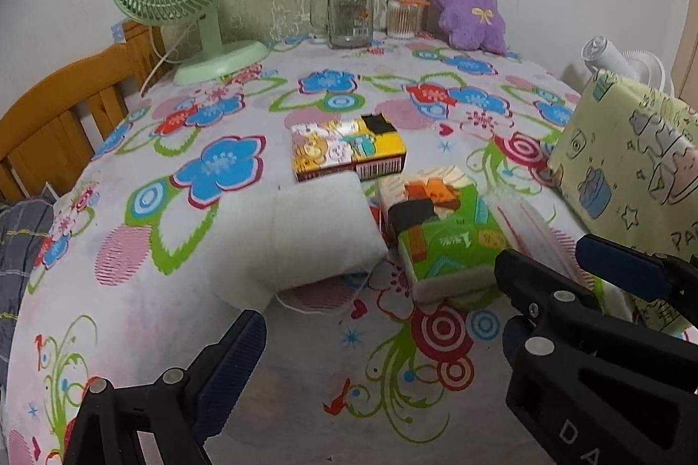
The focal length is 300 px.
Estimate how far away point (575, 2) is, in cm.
50.7
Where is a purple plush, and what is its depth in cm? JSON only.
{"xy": [468, 7], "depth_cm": 41.6}
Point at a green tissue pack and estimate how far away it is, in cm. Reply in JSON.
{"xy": [444, 239], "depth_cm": 14.0}
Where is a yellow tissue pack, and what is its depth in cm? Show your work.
Pixel: (348, 148)
Opposite edges: (292, 158), (403, 142)
Size in pixels = sqrt((403 - 292)^2 + (158 - 142)^2) = 112 px
Physical size ≈ 7.3 cm
Depth = focal length * physical size / size in pixels = 300 * 7.3 / 112 = 19.6 cm
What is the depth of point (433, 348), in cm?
13.0
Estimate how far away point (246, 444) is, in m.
0.095
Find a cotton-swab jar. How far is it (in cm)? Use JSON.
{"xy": [404, 17], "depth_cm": 45.4}
